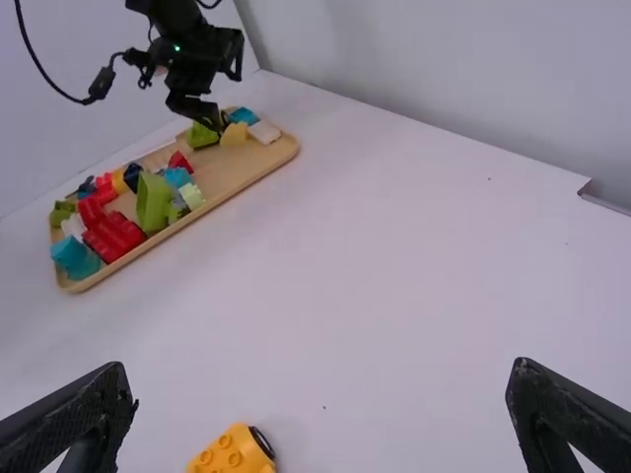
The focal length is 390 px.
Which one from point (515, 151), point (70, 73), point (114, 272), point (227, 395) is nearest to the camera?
point (227, 395)

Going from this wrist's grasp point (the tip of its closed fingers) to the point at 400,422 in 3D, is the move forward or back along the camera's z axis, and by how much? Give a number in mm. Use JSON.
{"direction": "forward", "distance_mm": 177}

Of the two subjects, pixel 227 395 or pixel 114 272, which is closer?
pixel 227 395

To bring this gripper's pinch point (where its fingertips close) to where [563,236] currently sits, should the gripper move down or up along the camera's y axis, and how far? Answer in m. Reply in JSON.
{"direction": "up", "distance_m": 0.039}

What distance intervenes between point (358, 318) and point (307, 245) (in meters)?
0.115

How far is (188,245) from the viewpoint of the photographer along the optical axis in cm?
48.6

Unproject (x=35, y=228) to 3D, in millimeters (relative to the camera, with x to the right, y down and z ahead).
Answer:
(-471, -22, 640)

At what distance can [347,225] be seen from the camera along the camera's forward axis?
1.414 ft

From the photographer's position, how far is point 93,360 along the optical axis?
39.6 centimetres

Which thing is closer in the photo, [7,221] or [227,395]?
[227,395]

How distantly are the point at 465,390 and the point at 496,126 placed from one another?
329 mm

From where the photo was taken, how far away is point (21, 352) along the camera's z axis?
436 mm

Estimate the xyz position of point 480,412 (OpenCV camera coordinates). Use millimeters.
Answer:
(112, 117, 262)

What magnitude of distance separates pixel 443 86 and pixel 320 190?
209 millimetres

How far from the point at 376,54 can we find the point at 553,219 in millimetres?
356

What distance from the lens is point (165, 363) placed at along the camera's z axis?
0.368m

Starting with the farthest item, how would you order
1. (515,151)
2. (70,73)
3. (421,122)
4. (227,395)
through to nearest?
(70,73), (421,122), (515,151), (227,395)

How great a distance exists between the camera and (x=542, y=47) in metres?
0.371

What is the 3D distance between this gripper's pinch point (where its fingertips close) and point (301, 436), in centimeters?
22.0

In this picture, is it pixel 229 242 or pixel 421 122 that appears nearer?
pixel 229 242

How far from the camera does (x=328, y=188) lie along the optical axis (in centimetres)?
48.8

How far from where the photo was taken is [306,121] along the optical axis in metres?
0.634

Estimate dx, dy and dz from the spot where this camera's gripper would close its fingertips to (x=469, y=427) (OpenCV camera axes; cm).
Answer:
(10.2, 9.0, 16.2)

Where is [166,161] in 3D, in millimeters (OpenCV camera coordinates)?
(-259, -138, 663)

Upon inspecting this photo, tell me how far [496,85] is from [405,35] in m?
0.144

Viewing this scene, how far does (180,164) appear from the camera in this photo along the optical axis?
1.947 feet

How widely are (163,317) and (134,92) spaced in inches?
20.40
